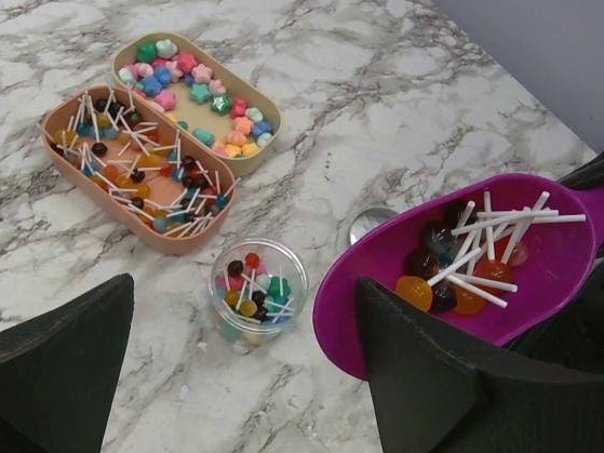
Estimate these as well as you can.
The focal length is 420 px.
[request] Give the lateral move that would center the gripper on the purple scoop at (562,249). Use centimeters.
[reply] right 12.8 centimeters
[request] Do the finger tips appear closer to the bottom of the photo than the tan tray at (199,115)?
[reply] yes
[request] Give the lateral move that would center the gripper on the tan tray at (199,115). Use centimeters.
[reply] left 6.4 centimeters
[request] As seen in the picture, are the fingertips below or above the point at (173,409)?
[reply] above
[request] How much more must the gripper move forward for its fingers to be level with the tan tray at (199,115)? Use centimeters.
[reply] approximately 32.9 centimeters
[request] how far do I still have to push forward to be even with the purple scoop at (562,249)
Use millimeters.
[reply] approximately 22 millimeters
